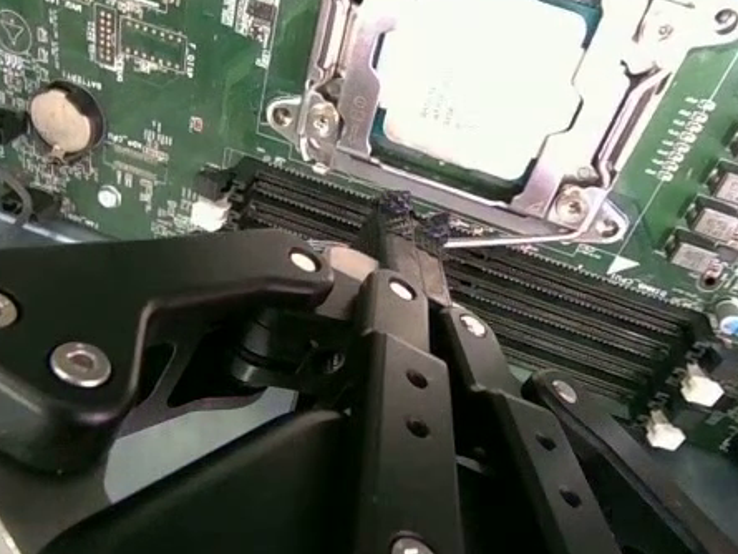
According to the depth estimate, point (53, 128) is 196 millimeters from the camera.
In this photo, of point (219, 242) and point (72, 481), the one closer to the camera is point (72, 481).
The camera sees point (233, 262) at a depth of 102 millimeters.
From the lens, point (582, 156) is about 166 millimeters away.
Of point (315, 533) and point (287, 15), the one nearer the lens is point (315, 533).
